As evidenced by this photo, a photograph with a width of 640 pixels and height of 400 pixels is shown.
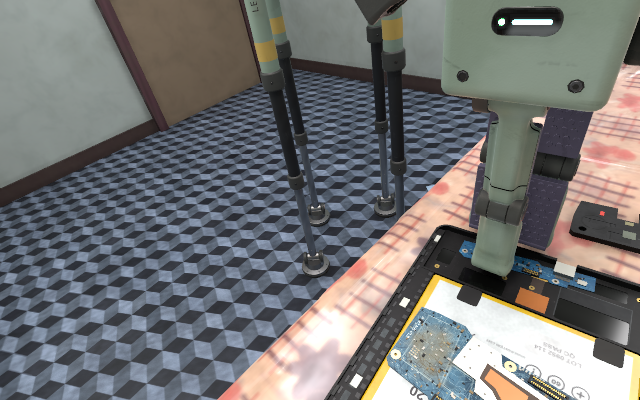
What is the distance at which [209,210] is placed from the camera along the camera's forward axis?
1.598 meters

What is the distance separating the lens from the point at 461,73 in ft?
0.411

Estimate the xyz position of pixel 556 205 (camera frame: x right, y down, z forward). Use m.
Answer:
(0.125, 0.003, 0.188)

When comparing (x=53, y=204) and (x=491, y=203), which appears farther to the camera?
(x=53, y=204)

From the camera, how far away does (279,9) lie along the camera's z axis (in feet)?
3.106

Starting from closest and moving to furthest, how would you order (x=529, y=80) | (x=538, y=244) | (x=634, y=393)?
(x=529, y=80), (x=634, y=393), (x=538, y=244)

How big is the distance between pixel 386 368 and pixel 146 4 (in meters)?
2.481

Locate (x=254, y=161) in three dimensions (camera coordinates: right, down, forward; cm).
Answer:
(-34.6, -20.3, 187.4)

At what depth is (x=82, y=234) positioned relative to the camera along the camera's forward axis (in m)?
1.610

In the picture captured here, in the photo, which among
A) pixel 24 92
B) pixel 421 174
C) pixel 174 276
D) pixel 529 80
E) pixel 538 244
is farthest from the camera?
pixel 24 92

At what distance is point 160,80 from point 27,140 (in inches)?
31.29

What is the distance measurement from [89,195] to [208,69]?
115.2 centimetres

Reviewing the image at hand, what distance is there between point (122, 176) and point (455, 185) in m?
2.087

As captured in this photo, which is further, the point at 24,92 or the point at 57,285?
the point at 24,92

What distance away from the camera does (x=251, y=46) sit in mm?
2642

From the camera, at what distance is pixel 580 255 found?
0.694 ft

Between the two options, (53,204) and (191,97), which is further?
(191,97)

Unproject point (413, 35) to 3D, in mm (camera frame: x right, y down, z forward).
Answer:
(545, -960, 2069)

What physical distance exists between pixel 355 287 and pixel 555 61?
15.6 cm

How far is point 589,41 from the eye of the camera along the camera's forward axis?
0.099 meters

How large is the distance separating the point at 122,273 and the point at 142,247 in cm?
13.7

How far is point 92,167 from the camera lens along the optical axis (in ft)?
6.970

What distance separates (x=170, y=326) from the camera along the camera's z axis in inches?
44.93
